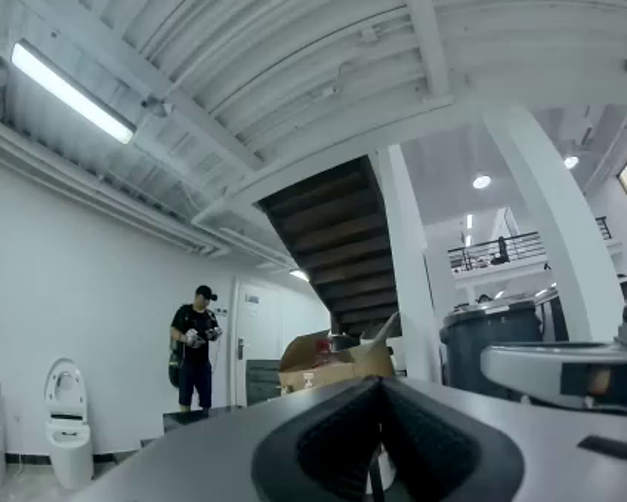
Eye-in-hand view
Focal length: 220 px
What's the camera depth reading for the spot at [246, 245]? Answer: Its depth is about 10.3 feet.
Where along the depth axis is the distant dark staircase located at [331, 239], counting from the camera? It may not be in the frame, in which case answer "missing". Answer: It's about 8.2 feet away.
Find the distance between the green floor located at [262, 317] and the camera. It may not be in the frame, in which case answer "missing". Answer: missing
